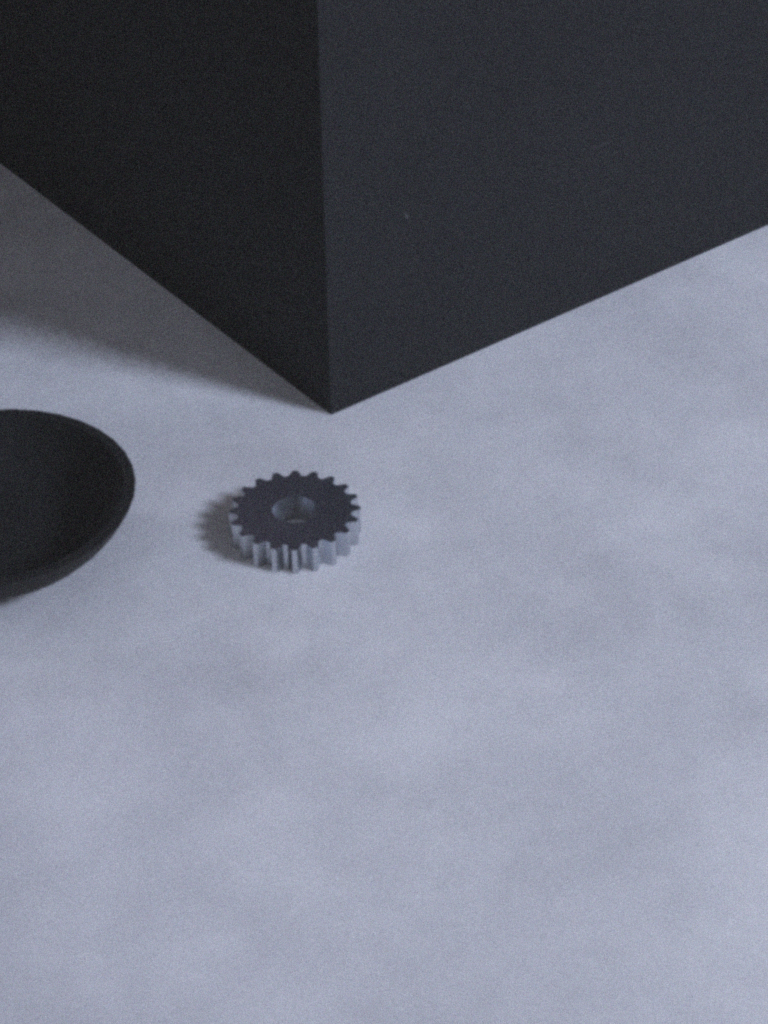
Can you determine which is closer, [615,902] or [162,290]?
[615,902]

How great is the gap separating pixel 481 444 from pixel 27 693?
156 mm

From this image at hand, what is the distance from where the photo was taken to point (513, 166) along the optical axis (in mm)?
575

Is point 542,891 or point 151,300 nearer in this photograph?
point 542,891

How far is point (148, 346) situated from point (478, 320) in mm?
103

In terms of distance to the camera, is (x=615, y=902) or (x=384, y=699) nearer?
(x=615, y=902)

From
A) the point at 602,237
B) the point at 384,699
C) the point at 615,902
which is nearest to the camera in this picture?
the point at 615,902

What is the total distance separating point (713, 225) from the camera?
64.7cm

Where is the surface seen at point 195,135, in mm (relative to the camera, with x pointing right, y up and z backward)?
(-56, 111, -580)

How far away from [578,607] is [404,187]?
0.13 m

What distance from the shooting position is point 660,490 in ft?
1.80

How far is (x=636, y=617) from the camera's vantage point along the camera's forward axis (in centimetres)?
50.4

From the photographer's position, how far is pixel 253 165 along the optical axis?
0.56 m

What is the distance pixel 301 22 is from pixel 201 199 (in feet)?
0.31

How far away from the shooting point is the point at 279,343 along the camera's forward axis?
0.59 m

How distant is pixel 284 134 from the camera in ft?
1.77

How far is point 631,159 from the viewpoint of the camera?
60.6 cm

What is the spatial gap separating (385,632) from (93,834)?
9.6cm

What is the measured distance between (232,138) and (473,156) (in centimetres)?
6.9

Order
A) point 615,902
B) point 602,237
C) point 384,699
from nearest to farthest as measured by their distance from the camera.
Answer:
point 615,902 → point 384,699 → point 602,237

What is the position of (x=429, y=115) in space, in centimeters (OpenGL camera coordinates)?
(1.3, 11.0, -54.4)

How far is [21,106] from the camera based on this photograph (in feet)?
2.21

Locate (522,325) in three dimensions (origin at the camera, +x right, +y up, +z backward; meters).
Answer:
(0.043, 0.058, -0.612)
